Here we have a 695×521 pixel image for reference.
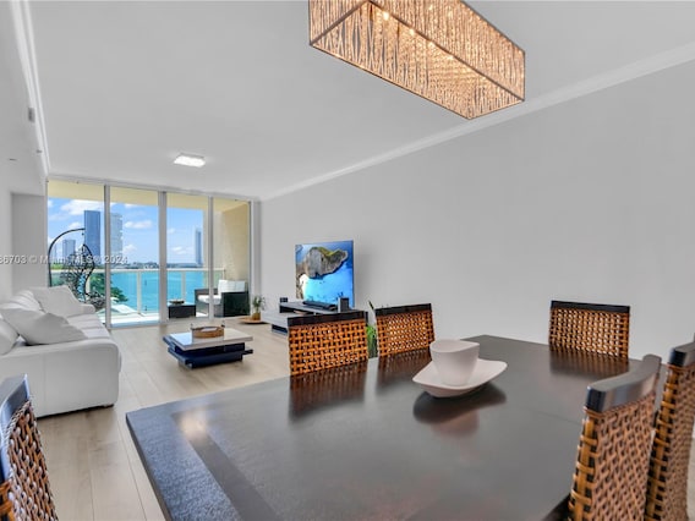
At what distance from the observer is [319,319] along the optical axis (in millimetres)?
1540

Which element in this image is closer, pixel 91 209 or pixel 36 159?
pixel 36 159

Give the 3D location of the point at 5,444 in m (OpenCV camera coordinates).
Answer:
(-0.44, 0.24, 0.51)

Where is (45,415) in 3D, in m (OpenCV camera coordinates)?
(-2.21, 1.14, 2.91)

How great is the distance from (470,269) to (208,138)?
3120 millimetres

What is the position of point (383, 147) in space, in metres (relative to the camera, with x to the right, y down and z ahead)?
(0.43, -1.34, 4.52)

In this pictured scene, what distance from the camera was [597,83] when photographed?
278 centimetres

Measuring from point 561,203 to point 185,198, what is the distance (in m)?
6.44

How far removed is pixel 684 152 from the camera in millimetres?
2401

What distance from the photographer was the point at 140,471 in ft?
7.15

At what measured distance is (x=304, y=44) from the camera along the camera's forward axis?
8.01 feet

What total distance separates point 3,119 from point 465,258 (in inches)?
152

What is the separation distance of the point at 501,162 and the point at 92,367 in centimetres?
382

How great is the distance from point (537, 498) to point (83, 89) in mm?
3845

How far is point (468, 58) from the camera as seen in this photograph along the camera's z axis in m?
1.54

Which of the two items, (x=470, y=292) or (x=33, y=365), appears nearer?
(x=33, y=365)

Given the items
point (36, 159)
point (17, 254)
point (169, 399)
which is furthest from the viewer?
point (17, 254)

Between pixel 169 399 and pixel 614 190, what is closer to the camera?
pixel 614 190

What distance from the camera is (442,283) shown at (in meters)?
3.99

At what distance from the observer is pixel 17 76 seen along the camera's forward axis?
2317 millimetres

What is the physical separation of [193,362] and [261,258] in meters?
4.13

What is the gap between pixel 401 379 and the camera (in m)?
1.34

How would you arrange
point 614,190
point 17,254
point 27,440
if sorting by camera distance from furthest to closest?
point 17,254 > point 614,190 > point 27,440
